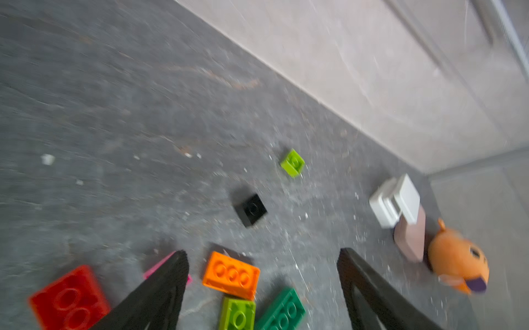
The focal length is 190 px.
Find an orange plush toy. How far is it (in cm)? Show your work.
Location: (458, 260)
Edge pixels: (441, 281), (471, 242)
Size in the image = √((471 − 441)² + (281 − 242)²) = 49 px
Actual size ≈ 10.8 cm
Distance = focal length × actual size ÷ size in the image = 190 × 10.8 ÷ 49 = 41.9 cm
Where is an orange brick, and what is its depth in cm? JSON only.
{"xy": [230, 276], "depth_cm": 21.5}
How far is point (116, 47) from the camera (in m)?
0.257
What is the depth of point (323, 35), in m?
0.389
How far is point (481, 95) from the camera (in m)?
0.458
